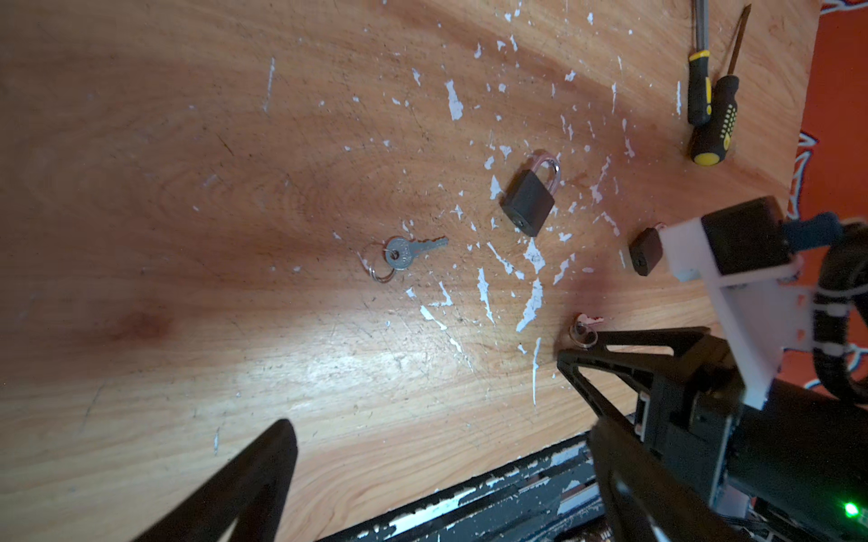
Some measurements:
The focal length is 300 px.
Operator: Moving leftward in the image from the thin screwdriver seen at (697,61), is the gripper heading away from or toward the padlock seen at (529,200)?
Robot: toward
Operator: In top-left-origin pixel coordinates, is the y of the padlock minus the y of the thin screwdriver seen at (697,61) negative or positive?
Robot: positive
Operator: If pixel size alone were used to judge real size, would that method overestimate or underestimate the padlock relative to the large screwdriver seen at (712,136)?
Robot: overestimate
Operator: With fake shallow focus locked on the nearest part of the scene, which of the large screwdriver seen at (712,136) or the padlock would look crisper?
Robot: the padlock
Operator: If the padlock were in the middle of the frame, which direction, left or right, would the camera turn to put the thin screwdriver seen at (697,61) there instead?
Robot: right
